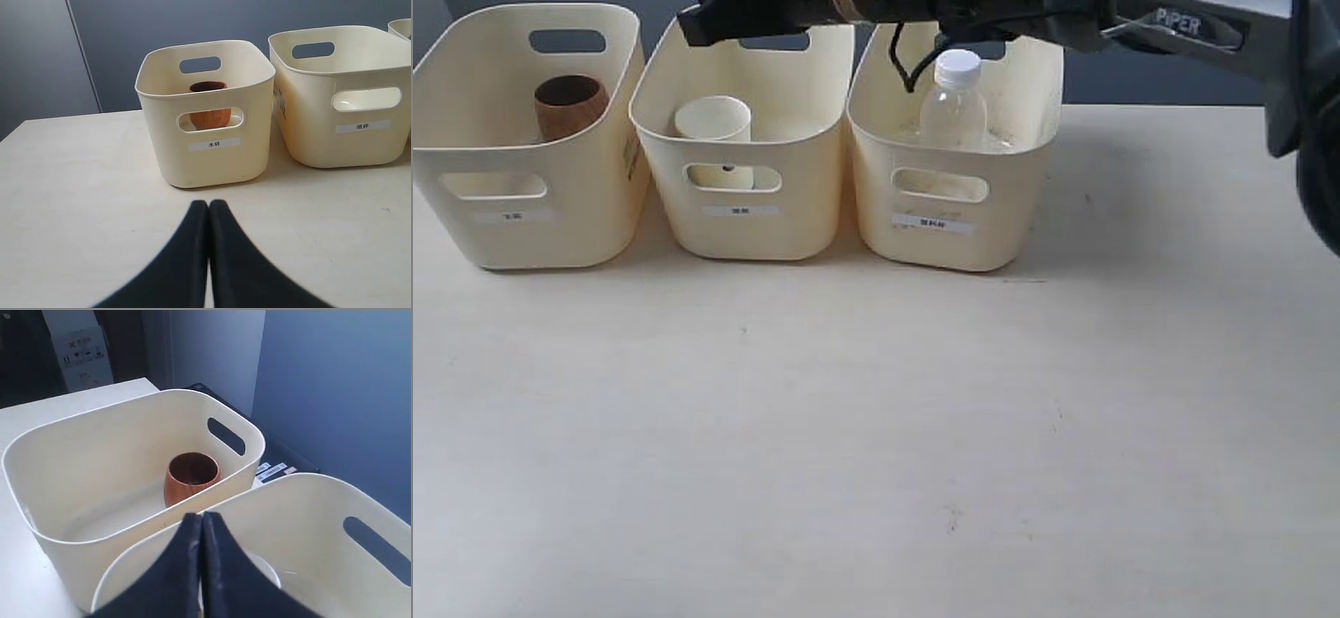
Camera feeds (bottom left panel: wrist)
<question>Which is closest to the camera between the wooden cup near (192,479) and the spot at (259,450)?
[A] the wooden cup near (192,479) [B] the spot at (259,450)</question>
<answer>[B]</answer>
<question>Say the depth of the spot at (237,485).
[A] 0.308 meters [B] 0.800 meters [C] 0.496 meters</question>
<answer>[A]</answer>
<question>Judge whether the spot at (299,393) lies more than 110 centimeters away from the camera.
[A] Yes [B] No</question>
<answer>[B]</answer>
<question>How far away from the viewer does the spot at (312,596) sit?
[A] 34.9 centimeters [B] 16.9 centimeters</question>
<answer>[A]</answer>
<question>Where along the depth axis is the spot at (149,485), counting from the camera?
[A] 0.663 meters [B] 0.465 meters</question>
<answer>[B]</answer>
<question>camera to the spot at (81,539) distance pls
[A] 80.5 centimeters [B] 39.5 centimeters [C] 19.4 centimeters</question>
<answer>[B]</answer>
